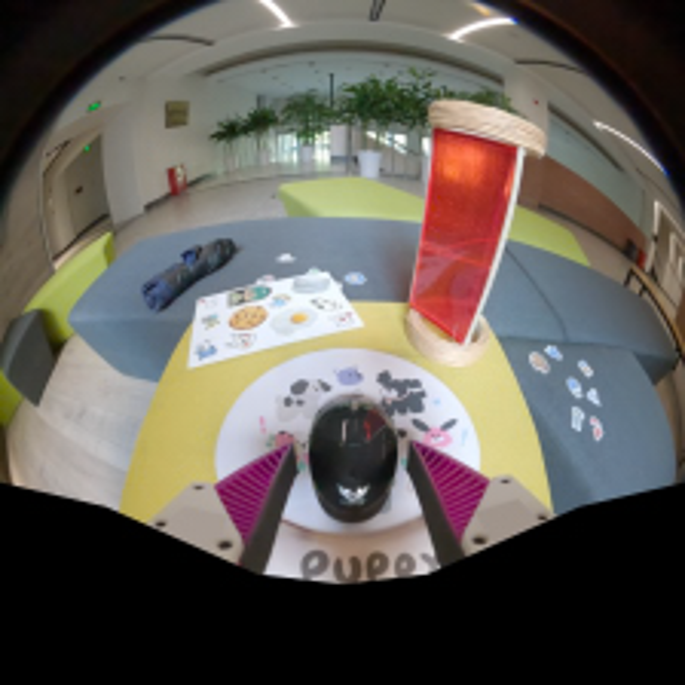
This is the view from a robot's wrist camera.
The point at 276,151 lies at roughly 4.477 m from the camera.
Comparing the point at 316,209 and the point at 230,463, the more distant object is the point at 316,209.
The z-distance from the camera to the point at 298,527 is 0.156 m.
